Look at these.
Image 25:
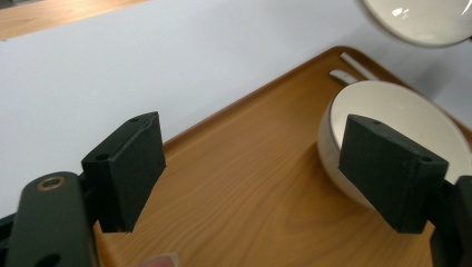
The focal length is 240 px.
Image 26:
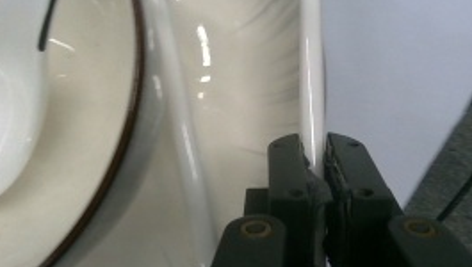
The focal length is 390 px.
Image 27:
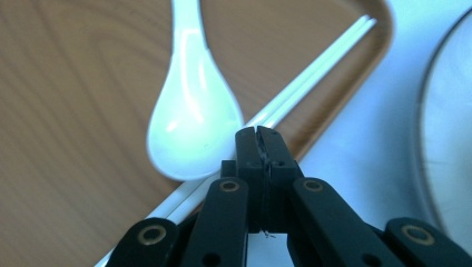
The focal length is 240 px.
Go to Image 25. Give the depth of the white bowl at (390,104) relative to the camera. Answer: approx. 0.221 m
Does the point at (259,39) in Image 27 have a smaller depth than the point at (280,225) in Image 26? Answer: no
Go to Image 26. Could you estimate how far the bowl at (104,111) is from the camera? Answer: approx. 0.135 m
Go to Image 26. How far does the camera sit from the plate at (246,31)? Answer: approx. 0.143 m
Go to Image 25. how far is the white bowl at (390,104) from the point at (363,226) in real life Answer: approx. 0.113 m
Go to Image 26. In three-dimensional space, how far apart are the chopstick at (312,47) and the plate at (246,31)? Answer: approx. 0.043 m
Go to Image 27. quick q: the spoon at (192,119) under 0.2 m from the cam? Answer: yes
